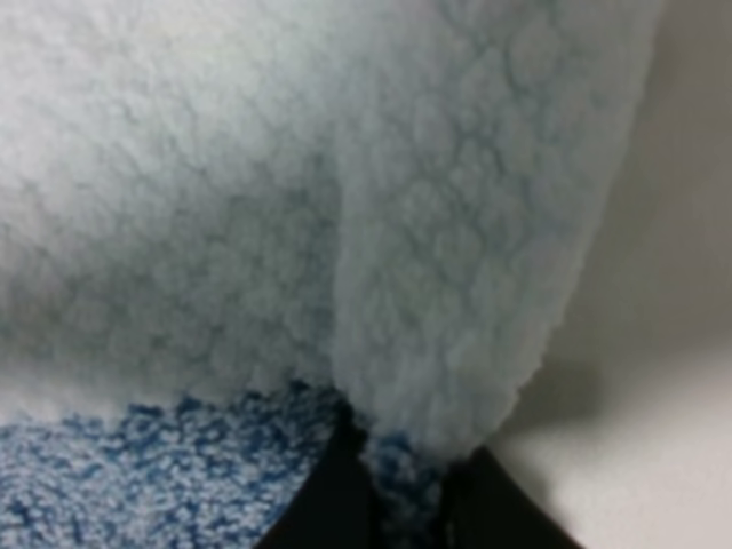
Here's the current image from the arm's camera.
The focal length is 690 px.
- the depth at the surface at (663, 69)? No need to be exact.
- The depth is 10cm.
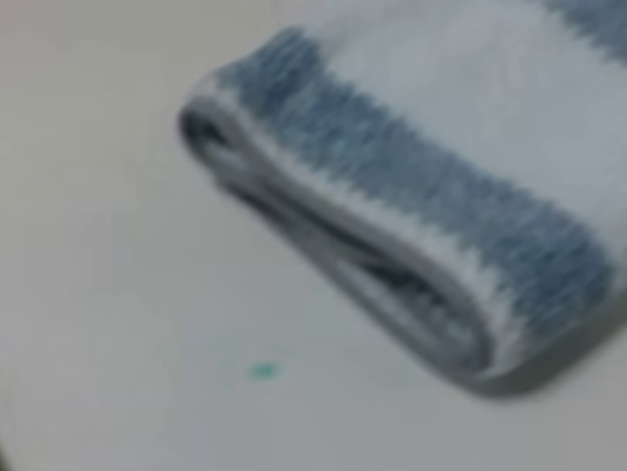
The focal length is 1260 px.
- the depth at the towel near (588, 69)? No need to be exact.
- The depth is 49cm.
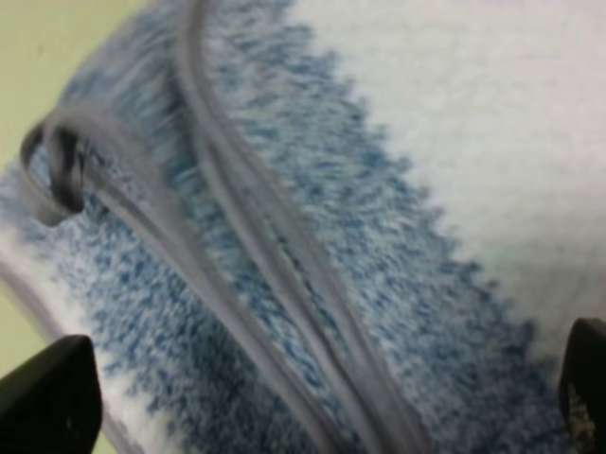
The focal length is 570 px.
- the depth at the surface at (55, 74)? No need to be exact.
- The depth is 21cm.
